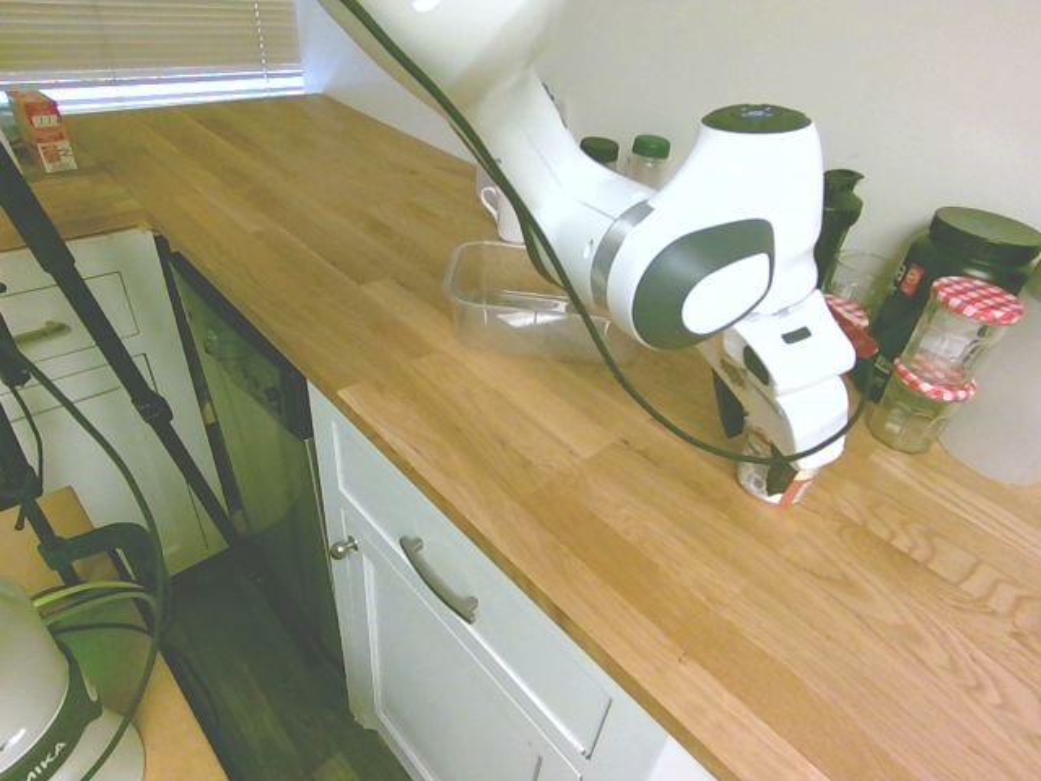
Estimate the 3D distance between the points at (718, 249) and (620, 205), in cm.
7.6
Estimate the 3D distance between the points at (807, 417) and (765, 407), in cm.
5.7
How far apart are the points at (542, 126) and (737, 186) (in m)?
0.130
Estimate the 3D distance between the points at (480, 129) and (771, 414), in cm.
31.0
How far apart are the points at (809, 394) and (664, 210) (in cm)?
17.6
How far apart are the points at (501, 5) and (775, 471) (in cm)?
44.9
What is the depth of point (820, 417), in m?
0.465
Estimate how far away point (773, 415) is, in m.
0.509
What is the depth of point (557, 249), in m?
0.461
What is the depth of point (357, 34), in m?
0.278
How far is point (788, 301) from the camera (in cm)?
45.9
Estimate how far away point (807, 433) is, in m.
0.470
